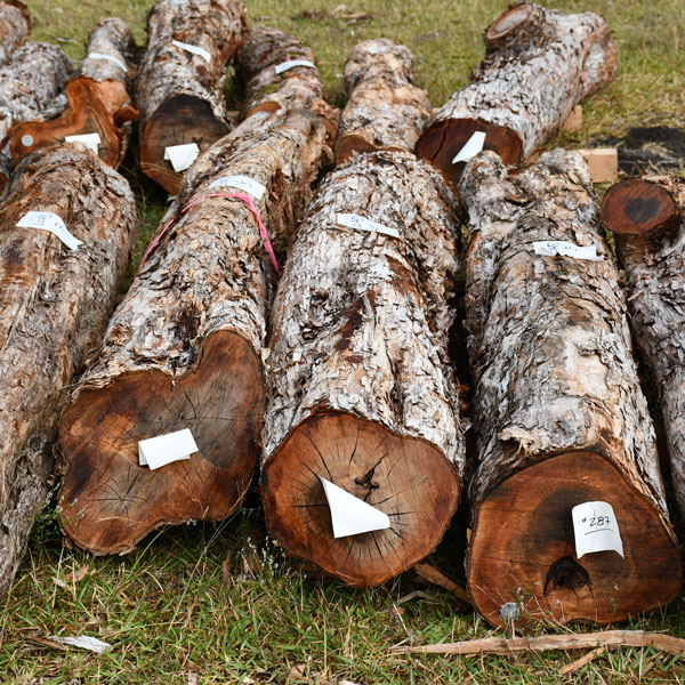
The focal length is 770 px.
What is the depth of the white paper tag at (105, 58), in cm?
623.0
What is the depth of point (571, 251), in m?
3.42
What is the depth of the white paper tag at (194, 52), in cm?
610.9
